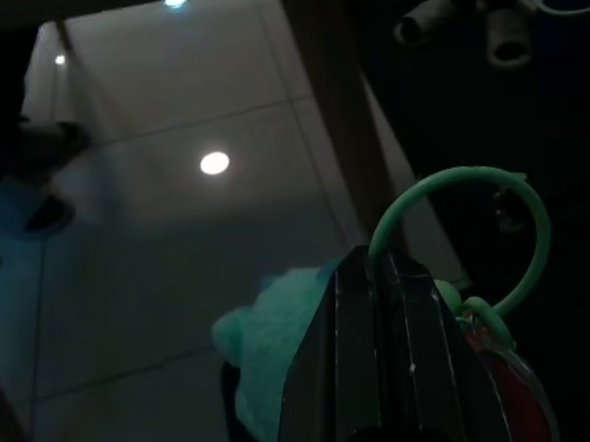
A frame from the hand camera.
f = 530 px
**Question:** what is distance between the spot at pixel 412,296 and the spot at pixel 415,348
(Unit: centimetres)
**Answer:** The distance is about 1.1 cm.

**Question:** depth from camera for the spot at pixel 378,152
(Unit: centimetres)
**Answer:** The camera is 53.0 cm from the spot at pixel 378,152.

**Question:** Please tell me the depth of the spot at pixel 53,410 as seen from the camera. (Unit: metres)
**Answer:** Around 0.908 m.

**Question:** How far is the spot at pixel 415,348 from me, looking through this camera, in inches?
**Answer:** The camera is 3.0 in from the spot at pixel 415,348.

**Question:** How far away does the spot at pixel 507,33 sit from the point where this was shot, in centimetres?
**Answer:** Its depth is about 126.3 cm.

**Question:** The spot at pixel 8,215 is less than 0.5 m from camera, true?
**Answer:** No.

